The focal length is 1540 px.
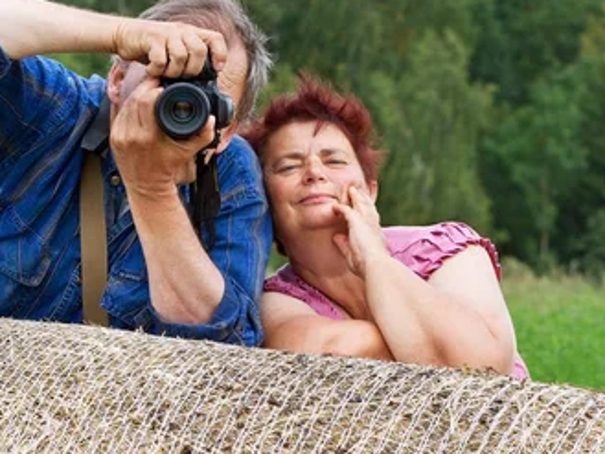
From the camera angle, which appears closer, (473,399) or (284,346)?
(473,399)

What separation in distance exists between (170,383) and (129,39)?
94cm

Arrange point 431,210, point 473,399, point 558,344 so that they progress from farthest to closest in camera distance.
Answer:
point 431,210 → point 558,344 → point 473,399

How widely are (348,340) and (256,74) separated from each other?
81 cm

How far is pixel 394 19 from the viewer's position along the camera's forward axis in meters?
41.2

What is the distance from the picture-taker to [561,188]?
1946 inches

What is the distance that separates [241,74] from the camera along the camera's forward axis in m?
4.20

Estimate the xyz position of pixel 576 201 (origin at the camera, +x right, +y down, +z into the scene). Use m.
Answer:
(8.84, -0.84, 50.29)

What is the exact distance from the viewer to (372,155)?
178 inches

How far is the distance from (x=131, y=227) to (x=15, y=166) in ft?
1.14

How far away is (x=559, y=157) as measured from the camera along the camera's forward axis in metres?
48.6

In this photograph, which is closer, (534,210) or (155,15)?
(155,15)

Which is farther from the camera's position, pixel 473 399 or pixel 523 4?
pixel 523 4

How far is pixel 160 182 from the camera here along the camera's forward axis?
12.2 ft

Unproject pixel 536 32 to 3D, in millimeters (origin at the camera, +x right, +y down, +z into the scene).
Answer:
(8331, -6965, 55322)

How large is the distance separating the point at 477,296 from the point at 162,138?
1024 mm

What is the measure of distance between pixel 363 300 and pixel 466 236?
0.35 metres

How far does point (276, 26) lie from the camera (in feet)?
130

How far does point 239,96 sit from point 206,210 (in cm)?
37

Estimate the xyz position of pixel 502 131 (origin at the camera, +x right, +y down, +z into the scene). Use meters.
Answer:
(6.45, -3.08, 49.91)

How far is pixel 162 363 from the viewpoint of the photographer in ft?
10.8

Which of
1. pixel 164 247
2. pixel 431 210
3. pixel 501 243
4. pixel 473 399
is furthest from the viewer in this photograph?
pixel 501 243

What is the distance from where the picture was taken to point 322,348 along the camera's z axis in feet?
13.2
